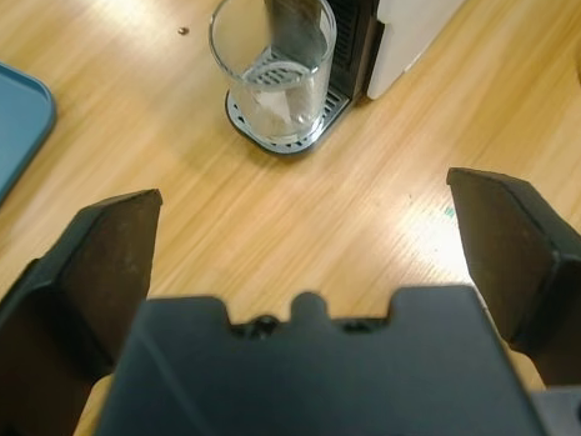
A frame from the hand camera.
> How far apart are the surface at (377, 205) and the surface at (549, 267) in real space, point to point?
220 millimetres
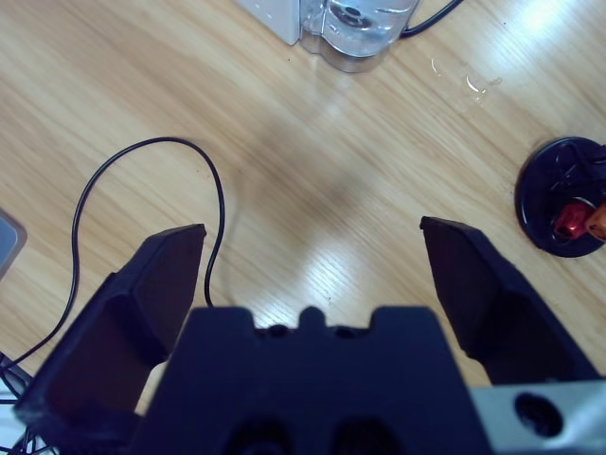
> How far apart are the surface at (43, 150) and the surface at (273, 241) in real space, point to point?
214 millimetres
